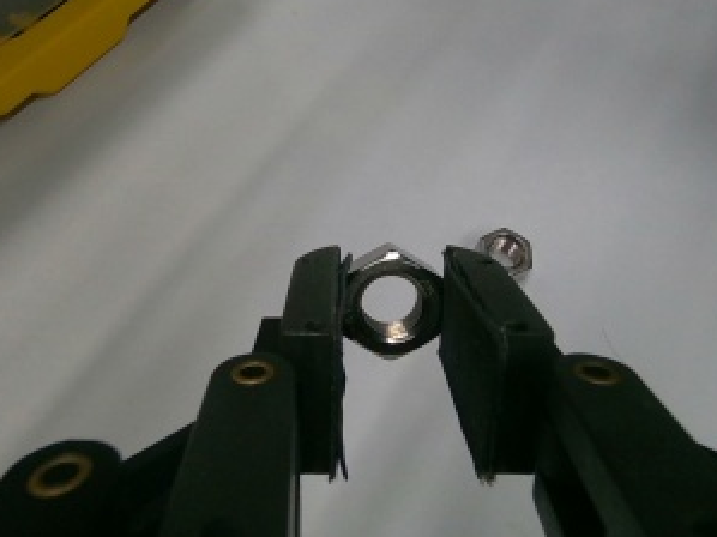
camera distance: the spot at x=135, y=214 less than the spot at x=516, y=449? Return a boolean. false
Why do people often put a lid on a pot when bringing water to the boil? A lid keeps heat in, so the water boils sooner.
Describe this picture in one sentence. Two black gripper fingers are on either side of a shiny metal hex nut, with another nut lying on a pale surface and part of a yellow object in the corner.
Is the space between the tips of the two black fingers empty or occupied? Occupied
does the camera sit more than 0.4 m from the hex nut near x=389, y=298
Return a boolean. false
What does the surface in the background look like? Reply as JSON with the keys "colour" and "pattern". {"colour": "whitish grey", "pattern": "plain"}
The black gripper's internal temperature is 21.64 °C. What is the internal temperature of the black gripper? The black gripper's internal temperature is 21.64 °C.
